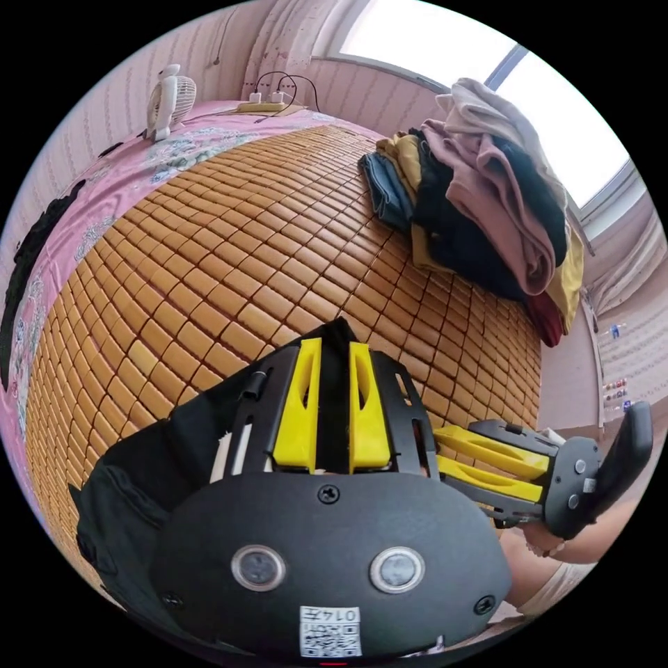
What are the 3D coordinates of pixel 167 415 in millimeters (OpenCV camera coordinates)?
(-152, 67, 130)

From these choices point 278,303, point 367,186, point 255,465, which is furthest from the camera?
point 367,186

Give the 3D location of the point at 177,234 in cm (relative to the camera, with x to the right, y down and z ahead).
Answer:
(-20.7, -13.9, 18.3)

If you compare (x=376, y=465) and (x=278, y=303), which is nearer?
(x=376, y=465)

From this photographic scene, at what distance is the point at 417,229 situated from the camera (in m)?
0.267

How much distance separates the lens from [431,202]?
0.743ft

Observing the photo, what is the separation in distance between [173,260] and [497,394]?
48.8cm

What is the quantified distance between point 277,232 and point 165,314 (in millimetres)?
166

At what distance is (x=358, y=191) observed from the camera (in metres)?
0.305

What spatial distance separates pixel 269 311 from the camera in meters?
0.188

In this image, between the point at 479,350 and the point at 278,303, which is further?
the point at 479,350

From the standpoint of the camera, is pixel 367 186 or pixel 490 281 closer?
pixel 490 281

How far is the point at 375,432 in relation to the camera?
70 mm

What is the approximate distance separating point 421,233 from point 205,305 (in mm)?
312

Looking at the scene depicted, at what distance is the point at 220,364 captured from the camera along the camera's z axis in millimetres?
160

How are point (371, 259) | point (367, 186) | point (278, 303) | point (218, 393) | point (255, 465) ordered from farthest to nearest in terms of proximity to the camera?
1. point (367, 186)
2. point (371, 259)
3. point (278, 303)
4. point (218, 393)
5. point (255, 465)

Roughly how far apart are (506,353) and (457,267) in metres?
0.189

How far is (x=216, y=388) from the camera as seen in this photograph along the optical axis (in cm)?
15.1

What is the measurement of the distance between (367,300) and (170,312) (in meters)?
0.218

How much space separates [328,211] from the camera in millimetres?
262

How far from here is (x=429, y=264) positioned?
26.5 cm

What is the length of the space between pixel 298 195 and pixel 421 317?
10.43 inches

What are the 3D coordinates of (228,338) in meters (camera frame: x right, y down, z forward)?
(-0.102, -0.002, 0.169)
